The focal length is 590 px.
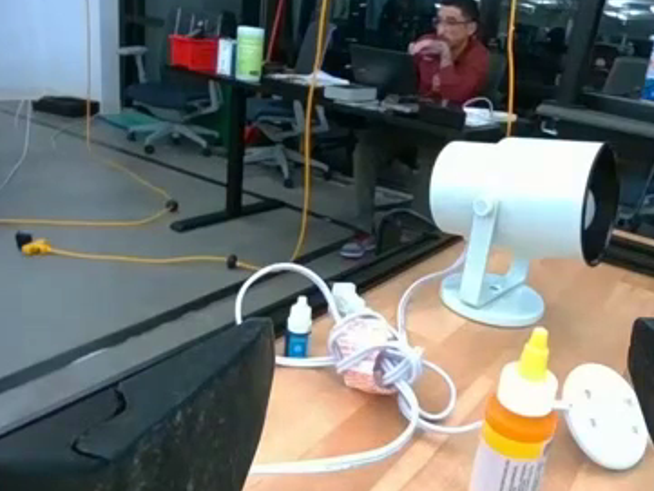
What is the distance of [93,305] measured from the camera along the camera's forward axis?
2304mm

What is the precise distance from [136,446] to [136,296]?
8.006 feet

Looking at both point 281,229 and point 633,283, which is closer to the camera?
point 633,283

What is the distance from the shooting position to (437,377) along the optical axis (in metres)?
0.439

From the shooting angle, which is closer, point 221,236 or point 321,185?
point 221,236

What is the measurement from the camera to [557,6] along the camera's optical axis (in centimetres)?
262.5

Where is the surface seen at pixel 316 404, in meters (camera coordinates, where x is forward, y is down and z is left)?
(0.398, 0.107, 0.006)

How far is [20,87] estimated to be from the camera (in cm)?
440.9

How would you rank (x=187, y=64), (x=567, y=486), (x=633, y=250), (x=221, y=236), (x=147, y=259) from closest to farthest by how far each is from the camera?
(x=567, y=486), (x=633, y=250), (x=187, y=64), (x=147, y=259), (x=221, y=236)

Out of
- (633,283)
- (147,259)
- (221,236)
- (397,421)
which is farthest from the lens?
(221,236)

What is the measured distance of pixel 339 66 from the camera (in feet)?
9.829

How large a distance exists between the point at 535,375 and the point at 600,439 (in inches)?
4.75

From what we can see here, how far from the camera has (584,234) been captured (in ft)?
1.479

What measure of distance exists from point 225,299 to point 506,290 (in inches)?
76.82

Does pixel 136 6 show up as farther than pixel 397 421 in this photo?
Yes

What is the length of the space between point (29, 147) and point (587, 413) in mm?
4339

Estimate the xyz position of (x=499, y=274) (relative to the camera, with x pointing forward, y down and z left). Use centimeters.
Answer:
(60.9, 3.1, -18.4)

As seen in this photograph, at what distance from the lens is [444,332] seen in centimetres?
50.9

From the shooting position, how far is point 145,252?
9.145 feet

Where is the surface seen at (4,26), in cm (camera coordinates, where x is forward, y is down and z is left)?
(422.0, -147.2, 214.1)

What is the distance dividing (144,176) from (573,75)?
10.524ft

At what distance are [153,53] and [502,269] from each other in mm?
4473

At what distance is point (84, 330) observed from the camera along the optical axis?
2.138 meters
